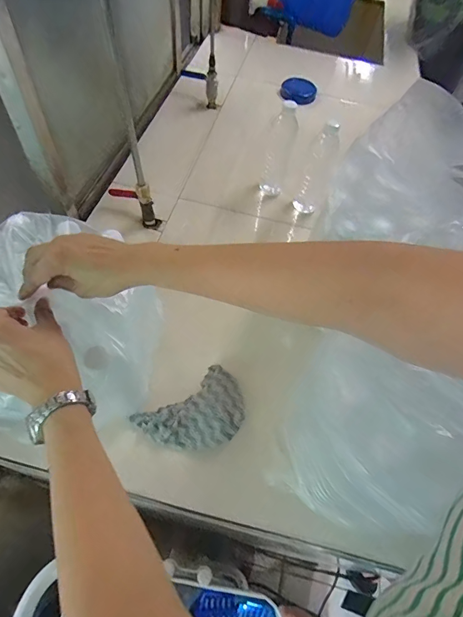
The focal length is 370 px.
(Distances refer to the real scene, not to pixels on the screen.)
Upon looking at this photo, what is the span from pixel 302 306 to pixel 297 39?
175.1cm

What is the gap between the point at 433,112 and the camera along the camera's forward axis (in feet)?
1.516

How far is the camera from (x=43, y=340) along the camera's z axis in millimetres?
349

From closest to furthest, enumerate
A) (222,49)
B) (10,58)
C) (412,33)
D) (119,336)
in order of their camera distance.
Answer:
(119,336) < (10,58) < (222,49) < (412,33)

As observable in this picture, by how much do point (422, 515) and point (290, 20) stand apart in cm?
186.7

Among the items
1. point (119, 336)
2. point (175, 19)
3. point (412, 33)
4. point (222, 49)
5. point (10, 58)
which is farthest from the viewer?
point (412, 33)

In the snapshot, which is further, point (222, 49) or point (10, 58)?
point (222, 49)

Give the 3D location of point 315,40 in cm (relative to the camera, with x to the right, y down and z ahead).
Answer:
(36.4, -116.2, 159.6)

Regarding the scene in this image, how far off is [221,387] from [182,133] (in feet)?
3.145

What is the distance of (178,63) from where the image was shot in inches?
46.07

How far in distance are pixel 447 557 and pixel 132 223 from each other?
0.769 meters

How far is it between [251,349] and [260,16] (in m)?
1.570

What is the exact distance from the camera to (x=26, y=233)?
46.5 cm

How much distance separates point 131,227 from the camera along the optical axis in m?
0.820

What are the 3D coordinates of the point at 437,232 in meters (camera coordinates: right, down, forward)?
(0.264, -0.098, 0.473)

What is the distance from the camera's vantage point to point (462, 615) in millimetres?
213

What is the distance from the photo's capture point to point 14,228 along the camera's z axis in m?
0.468

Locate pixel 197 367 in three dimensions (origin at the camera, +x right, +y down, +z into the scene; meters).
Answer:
(-0.062, 0.107, 0.665)

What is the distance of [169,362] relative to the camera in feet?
2.141

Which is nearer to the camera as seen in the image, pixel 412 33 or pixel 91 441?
pixel 91 441

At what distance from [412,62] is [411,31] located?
17.8 cm

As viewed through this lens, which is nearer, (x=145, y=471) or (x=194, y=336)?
(x=145, y=471)

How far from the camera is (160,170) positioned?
1263 mm
